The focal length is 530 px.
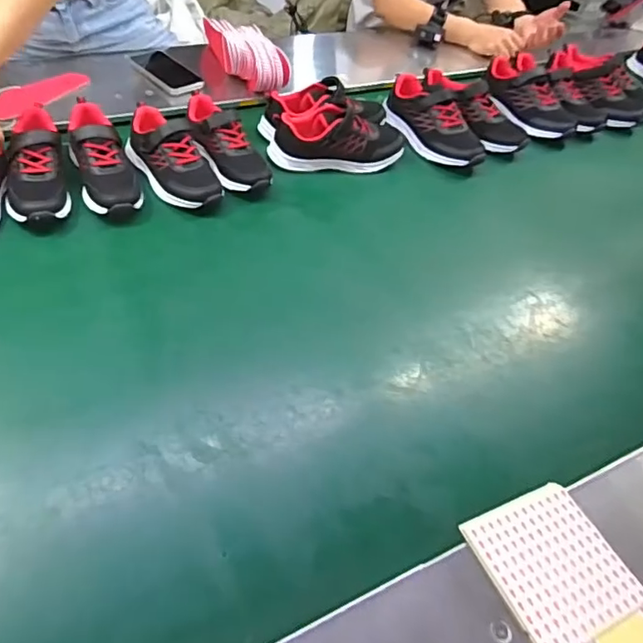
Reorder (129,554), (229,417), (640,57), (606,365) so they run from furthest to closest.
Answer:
(640,57) → (606,365) → (229,417) → (129,554)

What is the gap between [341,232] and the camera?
2.578 feet

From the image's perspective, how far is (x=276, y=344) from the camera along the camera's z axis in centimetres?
64.1

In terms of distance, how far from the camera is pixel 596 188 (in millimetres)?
1021

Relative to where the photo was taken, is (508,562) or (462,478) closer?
(508,562)

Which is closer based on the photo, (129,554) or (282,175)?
(129,554)

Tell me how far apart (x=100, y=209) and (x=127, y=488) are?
38.2 cm

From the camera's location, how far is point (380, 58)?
1304mm

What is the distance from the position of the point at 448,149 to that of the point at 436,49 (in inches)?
17.72

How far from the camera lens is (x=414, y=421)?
626 millimetres

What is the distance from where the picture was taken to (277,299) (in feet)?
2.254

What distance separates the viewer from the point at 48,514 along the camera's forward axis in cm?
46.2

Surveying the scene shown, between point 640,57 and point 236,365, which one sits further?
point 640,57

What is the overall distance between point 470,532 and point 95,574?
13.01 inches

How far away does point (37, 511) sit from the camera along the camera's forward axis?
461mm

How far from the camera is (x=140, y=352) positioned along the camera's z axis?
602mm

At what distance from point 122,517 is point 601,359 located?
596 mm

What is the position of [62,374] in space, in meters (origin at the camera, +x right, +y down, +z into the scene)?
(-0.290, 0.059, 0.558)

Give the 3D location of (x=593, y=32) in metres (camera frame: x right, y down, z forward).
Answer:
(0.739, -0.809, 1.541)

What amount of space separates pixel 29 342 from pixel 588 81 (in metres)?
1.198

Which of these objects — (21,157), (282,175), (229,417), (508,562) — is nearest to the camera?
(508,562)

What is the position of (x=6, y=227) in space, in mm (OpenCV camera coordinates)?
(-424, -126, 641)

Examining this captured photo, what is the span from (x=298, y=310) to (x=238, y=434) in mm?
191
